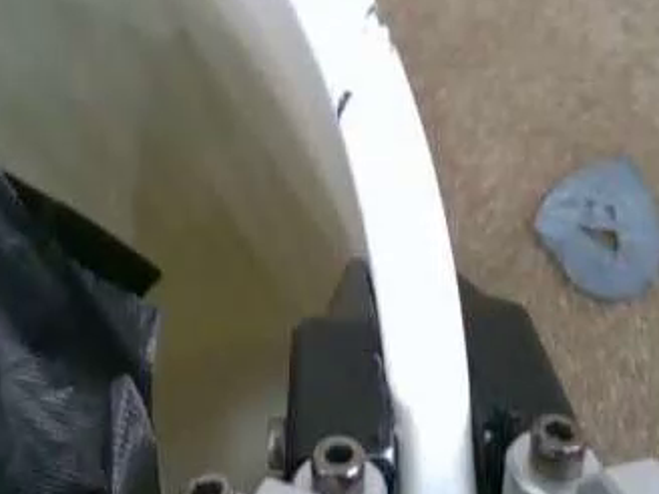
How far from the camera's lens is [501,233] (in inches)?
15.00

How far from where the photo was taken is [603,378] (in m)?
0.341

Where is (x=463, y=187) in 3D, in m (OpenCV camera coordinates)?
(0.080, -0.026, 0.396)

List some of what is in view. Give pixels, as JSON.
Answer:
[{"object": "trash bin", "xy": [420, 304]}]

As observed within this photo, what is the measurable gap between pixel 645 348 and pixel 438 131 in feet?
0.502

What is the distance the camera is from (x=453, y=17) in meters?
0.434

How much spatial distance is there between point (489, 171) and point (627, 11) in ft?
0.374

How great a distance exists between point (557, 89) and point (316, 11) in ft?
1.013

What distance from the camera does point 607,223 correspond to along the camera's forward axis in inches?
14.47

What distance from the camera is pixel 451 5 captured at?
43.7 cm

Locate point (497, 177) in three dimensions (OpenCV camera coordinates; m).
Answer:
(0.100, -0.031, 0.393)

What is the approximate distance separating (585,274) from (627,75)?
0.099m

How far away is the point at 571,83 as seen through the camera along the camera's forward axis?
1.308 ft

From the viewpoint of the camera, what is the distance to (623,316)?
0.349 meters

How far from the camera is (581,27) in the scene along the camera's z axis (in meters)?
0.408
